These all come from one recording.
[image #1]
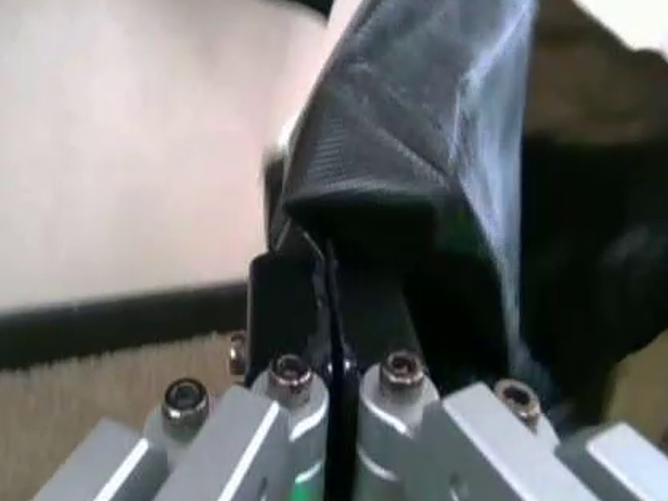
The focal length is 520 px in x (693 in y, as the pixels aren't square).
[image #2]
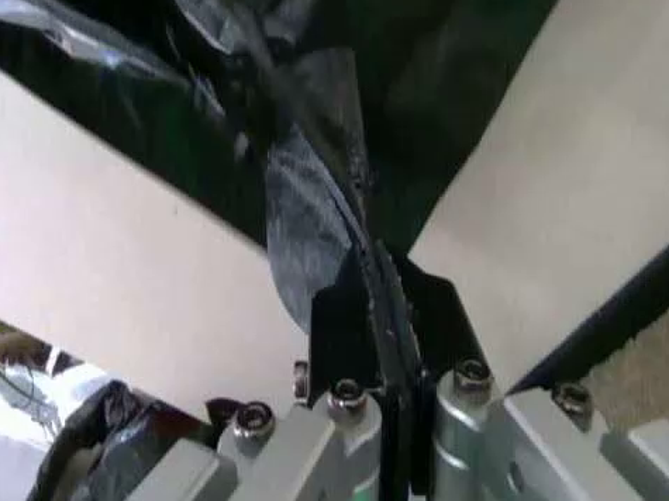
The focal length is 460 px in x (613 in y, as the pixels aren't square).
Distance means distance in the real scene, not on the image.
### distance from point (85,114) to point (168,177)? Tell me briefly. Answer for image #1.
It comes to 89 millimeters.

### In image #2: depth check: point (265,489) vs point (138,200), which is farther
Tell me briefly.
Point (138,200) lies farther out.

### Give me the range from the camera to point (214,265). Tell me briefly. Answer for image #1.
Looks like 536 millimeters.

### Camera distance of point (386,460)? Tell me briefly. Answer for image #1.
Roughly 91 millimeters from the viewpoint.

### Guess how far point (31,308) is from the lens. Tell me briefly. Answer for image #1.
It's roughly 434 millimeters from the lens.

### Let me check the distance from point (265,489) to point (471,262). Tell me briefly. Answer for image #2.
I get 441 millimeters.

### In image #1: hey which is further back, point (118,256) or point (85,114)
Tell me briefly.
Point (118,256), I'd say.

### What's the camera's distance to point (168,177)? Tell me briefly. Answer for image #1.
Maybe 451 millimeters.

